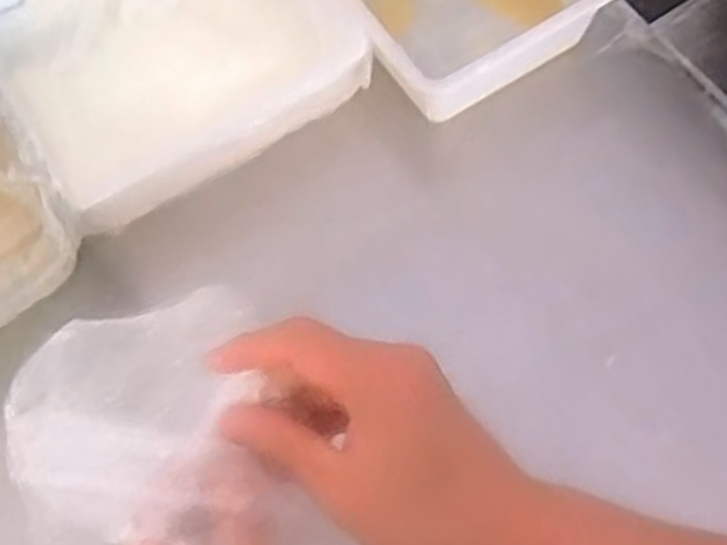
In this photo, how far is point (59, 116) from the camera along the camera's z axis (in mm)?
811

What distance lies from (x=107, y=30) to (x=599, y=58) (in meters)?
0.479

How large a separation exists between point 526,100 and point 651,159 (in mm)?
130

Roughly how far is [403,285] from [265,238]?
140 mm

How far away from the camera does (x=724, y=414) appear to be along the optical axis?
75.0 centimetres

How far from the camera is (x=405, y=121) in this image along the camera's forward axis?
851mm

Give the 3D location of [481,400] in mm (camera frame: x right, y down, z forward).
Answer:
(99, 108, 758)

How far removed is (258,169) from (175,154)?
79mm

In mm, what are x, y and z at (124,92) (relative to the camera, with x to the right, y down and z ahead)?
(-224, -169, 825)

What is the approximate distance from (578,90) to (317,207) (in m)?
0.280

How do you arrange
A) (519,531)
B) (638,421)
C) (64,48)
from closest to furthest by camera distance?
(519,531)
(638,421)
(64,48)

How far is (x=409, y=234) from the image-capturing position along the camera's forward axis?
0.795m

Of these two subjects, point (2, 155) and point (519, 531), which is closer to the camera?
point (519, 531)

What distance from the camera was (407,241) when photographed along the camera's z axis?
793 millimetres

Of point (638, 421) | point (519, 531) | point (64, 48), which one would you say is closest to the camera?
point (519, 531)

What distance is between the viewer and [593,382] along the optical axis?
74.8 cm

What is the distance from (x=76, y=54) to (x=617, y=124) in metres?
0.513

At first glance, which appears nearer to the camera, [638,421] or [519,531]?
[519,531]

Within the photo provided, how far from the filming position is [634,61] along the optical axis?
2.874 feet

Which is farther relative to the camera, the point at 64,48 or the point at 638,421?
the point at 64,48

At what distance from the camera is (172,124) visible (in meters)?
0.827

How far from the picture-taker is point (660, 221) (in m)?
0.796

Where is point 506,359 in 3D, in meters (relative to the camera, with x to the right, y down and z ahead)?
(0.121, 0.073, 0.756)
